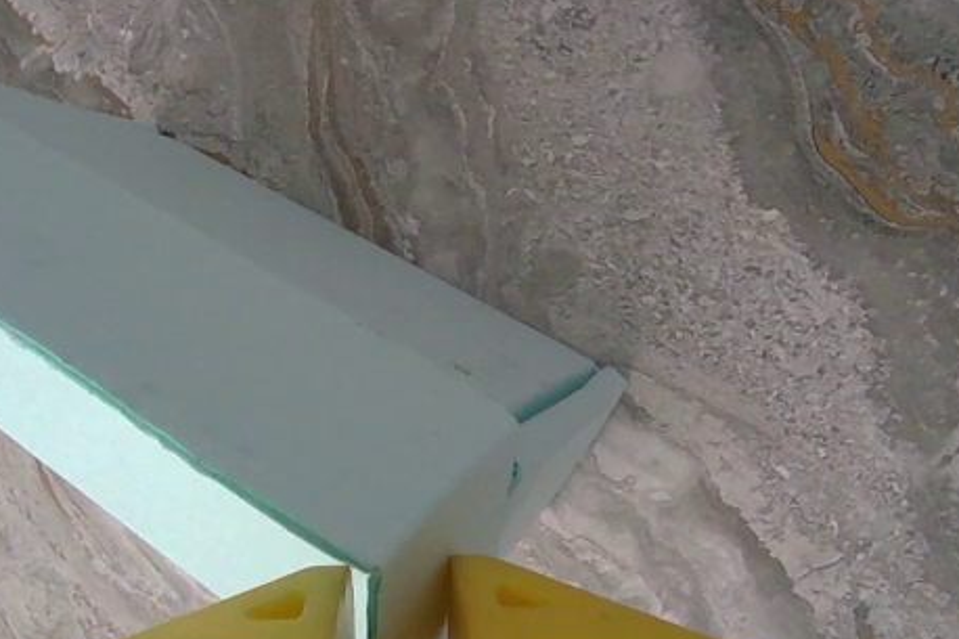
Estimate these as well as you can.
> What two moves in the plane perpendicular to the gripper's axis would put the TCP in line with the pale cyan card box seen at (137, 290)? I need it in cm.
Move the gripper 3.5 cm left and 2.6 cm up.
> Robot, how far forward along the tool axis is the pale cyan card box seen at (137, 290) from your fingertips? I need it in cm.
2.9 cm more.
